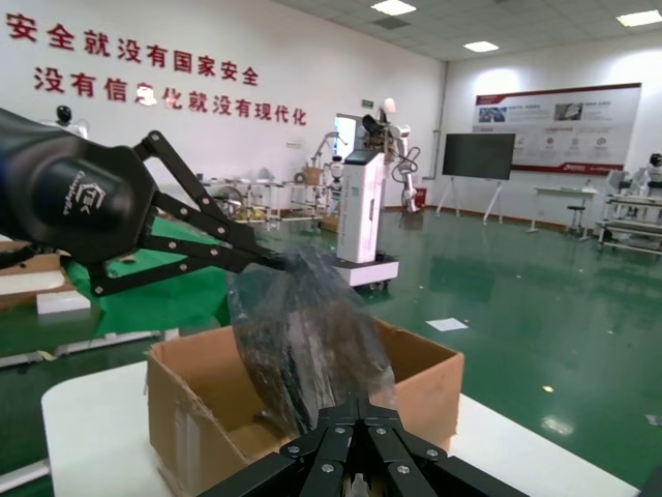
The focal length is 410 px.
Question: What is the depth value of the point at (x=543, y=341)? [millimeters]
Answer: roughly 2747 mm

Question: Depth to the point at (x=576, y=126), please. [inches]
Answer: roughly 262.2 in

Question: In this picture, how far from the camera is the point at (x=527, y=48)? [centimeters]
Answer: roughly 710.2 cm

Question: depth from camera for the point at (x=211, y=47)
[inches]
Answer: roughly 240.0 in

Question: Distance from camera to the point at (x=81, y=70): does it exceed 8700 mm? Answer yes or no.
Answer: no

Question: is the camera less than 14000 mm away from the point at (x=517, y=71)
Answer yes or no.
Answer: yes

